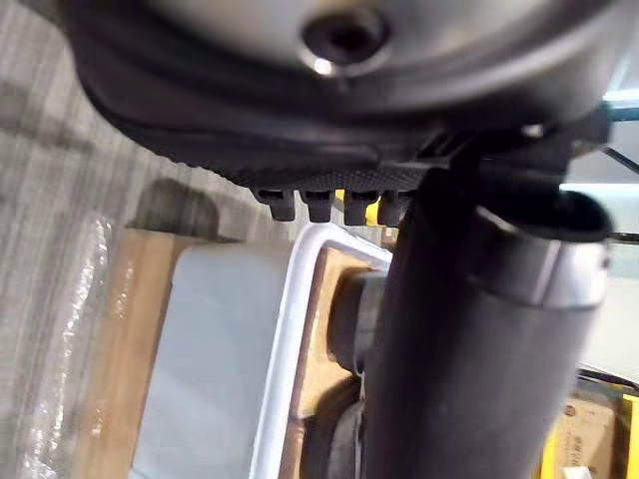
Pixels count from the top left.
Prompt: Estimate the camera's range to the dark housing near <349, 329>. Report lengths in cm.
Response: 39.8

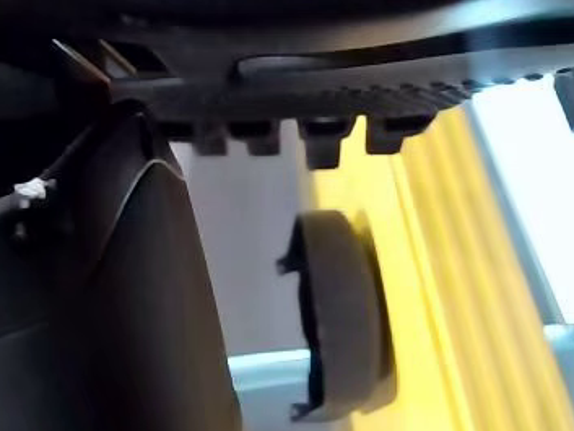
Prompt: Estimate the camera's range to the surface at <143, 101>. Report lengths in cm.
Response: 7.5

